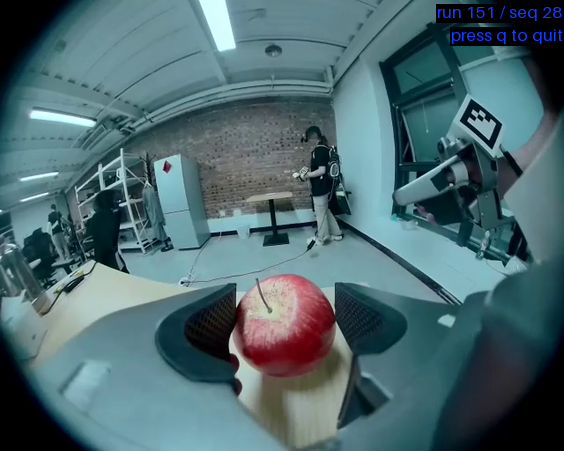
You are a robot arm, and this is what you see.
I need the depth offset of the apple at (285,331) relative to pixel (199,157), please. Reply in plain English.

That's about -198 centimeters.

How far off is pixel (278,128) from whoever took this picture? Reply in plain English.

Its depth is about 207 centimeters.

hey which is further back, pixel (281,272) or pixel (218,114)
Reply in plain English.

That's pixel (218,114).

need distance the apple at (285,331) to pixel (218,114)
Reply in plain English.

About 292 centimeters.

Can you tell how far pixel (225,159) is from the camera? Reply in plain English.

About 213 centimeters from the camera.

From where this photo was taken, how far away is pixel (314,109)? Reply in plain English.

Its depth is about 202 centimeters.

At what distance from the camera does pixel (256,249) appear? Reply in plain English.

Estimated at 189 centimeters.

